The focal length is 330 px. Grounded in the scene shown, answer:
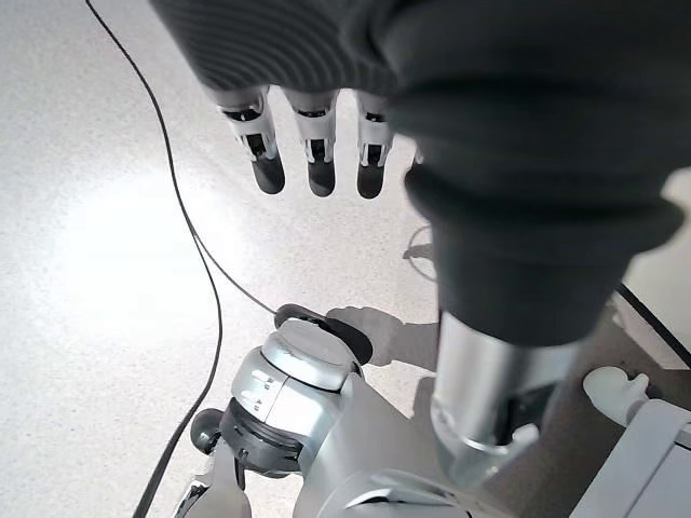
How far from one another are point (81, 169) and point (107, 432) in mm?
465

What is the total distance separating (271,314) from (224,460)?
9.74 inches

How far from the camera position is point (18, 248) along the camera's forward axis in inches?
22.73

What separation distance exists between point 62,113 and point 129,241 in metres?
0.252

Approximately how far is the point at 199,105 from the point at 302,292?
1.283 feet

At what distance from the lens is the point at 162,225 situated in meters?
0.605

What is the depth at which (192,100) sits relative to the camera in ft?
2.002

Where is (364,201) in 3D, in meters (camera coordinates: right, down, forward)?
(0.047, -0.166, 0.654)

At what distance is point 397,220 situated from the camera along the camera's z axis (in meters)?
0.664

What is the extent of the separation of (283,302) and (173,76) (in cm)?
45.5

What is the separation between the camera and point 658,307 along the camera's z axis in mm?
730

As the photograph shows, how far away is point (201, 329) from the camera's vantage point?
610mm

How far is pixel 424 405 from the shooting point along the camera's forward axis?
0.667 m

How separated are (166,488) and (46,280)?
0.424m

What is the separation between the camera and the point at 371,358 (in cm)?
65.3

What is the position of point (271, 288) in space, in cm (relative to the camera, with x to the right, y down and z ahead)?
(-13.1, 0.7, 62.4)

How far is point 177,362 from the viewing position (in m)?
0.604

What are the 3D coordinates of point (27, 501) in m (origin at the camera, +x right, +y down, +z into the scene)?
(-0.531, 0.367, 0.560)
